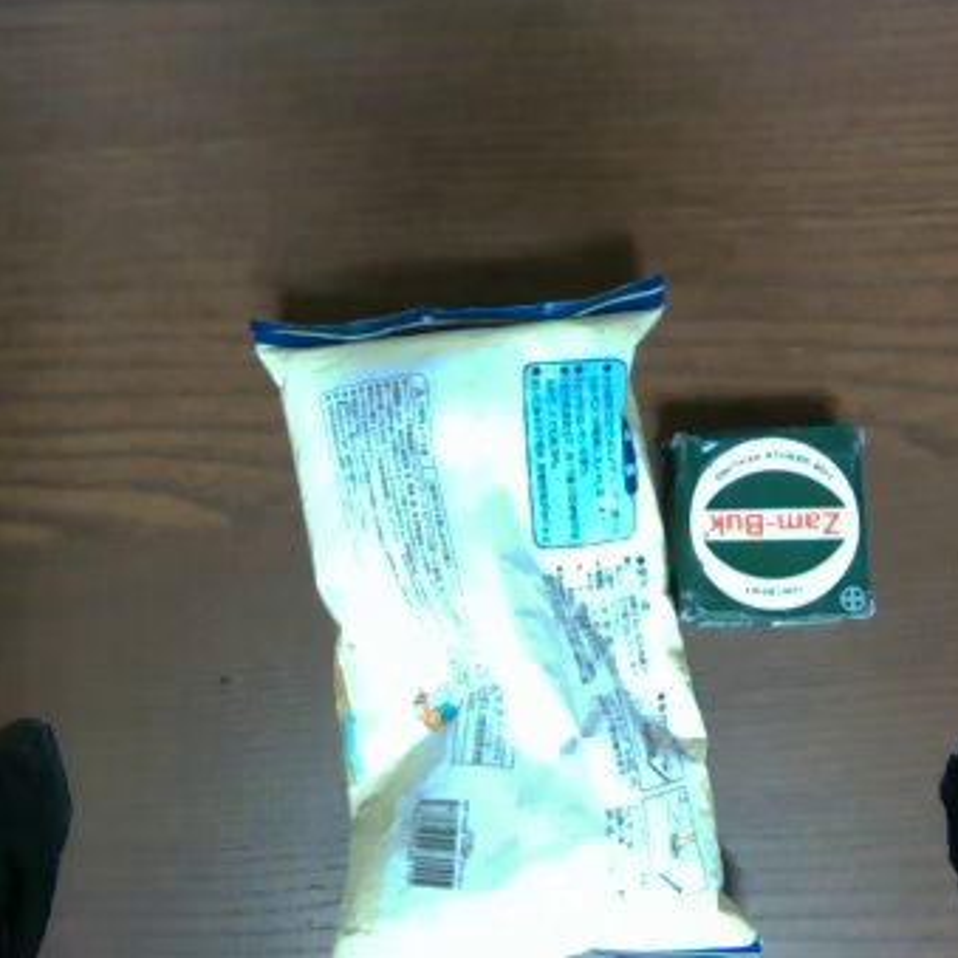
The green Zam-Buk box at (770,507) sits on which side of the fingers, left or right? Right
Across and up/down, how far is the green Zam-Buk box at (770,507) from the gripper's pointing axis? 3.5 inches right, 3.0 inches down
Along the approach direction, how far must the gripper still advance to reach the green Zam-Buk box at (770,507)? About 7.4 inches
